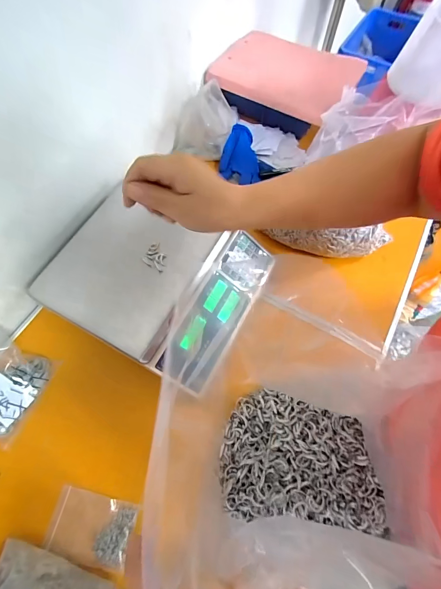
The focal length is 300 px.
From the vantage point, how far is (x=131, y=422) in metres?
0.495

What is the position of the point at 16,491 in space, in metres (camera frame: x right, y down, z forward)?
(-0.302, 0.291, 0.437)

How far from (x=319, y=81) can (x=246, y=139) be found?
21.5 cm

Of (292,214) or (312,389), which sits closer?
(292,214)

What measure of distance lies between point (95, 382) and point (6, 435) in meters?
0.146

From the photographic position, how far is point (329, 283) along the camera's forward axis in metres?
0.597

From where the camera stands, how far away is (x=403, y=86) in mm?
474

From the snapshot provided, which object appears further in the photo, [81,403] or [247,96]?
[247,96]

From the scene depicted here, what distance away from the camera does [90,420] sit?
48.7cm

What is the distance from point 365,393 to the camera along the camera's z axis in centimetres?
44.5

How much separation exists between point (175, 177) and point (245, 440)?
14.57 inches

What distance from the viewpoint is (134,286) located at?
46.4 cm

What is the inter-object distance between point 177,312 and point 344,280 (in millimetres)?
349

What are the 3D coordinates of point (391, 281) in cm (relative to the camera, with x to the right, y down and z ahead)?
(33.5, -2.6, 58.0)

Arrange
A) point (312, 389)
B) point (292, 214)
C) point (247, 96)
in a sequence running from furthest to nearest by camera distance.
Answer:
point (247, 96) > point (312, 389) > point (292, 214)

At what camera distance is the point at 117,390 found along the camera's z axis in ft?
1.670

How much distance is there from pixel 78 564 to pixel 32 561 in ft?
0.186

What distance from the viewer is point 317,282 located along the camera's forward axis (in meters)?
0.597

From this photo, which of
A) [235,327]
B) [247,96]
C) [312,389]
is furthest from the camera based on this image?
[247,96]

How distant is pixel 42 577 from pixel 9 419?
0.211m

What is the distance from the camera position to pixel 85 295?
45.5 centimetres

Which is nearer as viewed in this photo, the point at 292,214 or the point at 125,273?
the point at 292,214

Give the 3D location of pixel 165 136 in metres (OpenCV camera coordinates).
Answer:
(-0.128, -0.369, 0.690)
